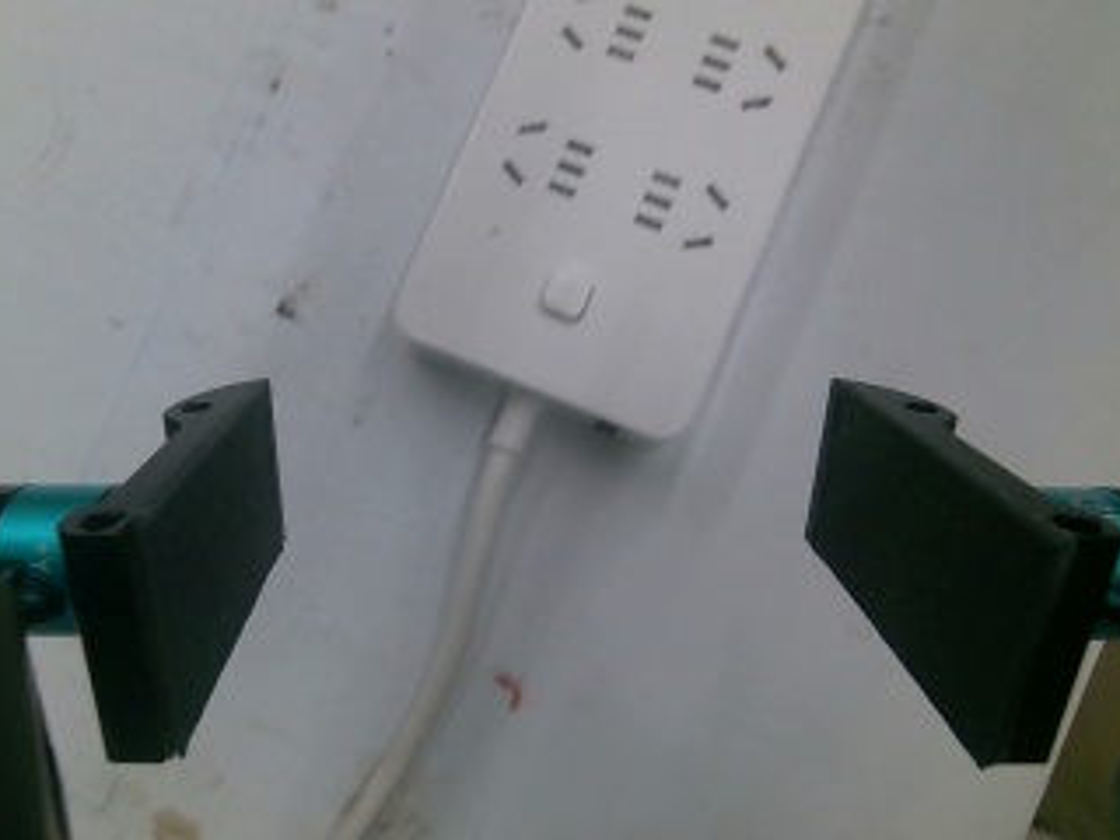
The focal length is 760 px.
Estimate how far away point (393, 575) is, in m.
0.232
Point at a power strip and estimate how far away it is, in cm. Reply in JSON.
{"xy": [586, 260], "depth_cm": 20.5}
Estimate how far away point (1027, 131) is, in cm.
22.8
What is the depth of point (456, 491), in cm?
23.3
